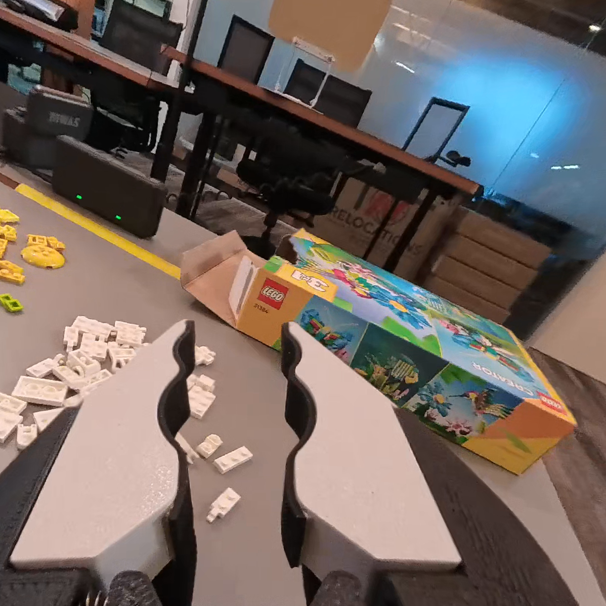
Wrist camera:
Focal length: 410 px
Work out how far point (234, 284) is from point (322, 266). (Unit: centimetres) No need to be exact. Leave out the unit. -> 8
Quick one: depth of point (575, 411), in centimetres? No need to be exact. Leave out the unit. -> 286
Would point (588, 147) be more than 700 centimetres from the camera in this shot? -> no
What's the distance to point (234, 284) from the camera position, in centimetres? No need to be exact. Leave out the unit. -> 36
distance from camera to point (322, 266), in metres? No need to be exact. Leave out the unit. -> 0.39
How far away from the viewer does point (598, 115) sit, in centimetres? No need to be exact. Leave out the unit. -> 339
